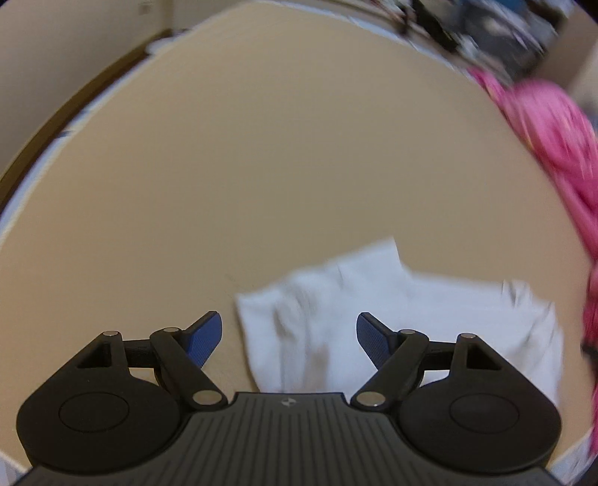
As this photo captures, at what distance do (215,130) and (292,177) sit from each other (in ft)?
0.460

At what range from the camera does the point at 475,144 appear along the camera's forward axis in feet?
1.883

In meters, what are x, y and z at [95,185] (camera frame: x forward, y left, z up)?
(0.290, 0.255, 0.085)

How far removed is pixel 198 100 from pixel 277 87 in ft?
0.517

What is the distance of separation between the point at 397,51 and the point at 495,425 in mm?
1202

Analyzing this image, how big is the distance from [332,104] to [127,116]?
0.372 meters

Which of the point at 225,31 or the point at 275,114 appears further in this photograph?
the point at 225,31

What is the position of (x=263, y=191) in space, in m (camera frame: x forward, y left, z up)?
(0.335, 0.034, 0.071)

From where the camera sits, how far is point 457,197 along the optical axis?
1.410 feet

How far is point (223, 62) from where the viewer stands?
495 mm

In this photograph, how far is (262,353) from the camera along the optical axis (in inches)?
9.51

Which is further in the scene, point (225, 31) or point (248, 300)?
point (225, 31)

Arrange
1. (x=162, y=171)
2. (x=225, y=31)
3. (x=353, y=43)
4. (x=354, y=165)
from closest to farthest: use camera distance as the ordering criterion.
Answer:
(x=162, y=171)
(x=354, y=165)
(x=225, y=31)
(x=353, y=43)

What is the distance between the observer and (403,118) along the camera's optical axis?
1.709 feet

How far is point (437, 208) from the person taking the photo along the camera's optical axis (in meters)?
0.399

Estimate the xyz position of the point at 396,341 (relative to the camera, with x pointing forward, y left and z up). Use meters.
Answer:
(0.103, -0.043, -0.037)

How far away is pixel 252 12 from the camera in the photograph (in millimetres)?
765

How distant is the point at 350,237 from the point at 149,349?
0.278 metres

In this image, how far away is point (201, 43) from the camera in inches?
21.29

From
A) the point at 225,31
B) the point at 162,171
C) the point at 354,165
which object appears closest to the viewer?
the point at 162,171

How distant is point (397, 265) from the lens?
0.310 metres

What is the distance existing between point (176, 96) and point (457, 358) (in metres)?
0.518

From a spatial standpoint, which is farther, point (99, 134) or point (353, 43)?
point (353, 43)
